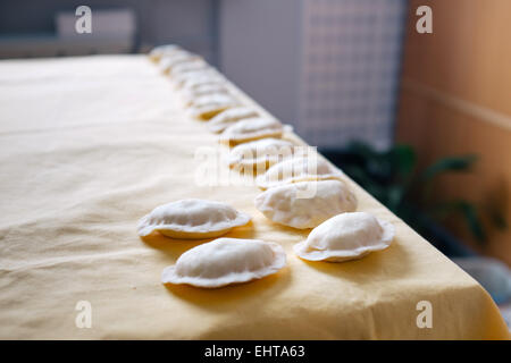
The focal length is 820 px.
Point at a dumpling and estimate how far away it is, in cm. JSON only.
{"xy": [226, 263], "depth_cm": 63.8}
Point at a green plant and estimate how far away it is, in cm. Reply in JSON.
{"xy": [411, 185], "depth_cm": 154.4}
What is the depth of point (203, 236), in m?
0.68
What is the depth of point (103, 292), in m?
0.64
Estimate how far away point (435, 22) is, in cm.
145.9
